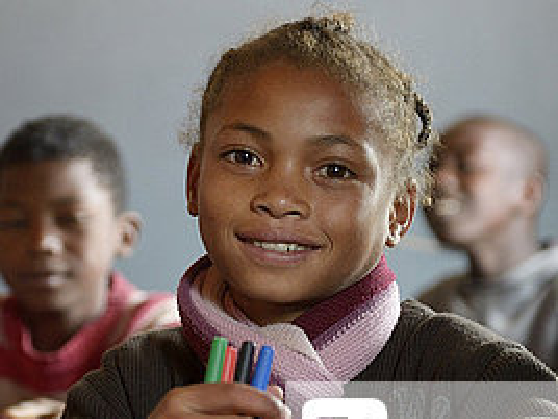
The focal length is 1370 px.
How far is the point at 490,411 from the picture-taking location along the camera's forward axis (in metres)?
1.12

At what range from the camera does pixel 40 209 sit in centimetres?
240

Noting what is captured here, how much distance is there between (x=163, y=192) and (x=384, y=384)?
2325 millimetres

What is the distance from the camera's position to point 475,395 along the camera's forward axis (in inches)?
44.8

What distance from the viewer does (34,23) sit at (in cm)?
357

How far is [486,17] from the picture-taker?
3.47m

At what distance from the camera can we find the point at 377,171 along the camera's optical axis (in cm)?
123

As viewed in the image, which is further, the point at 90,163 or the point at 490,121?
the point at 490,121

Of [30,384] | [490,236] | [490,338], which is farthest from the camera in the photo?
[490,236]

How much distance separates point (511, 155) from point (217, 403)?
260 cm

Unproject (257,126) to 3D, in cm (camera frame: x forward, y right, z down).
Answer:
(120, -2, -7)

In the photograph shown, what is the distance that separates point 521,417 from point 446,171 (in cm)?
244

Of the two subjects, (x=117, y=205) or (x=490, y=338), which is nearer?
(x=490, y=338)

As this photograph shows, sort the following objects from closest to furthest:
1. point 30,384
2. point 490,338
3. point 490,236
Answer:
point 490,338
point 30,384
point 490,236

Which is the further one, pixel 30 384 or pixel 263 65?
pixel 30 384

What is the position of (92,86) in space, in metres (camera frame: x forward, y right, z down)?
(3.54, -0.49, -0.32)

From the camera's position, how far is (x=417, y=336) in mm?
1220

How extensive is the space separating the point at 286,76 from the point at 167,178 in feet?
7.51

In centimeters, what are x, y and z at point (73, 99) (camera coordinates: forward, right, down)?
(355, -54, -29)

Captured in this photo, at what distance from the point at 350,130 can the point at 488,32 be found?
7.59 ft

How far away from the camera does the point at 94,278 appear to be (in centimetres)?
239

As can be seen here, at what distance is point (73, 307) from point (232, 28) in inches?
53.2

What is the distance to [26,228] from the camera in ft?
7.85
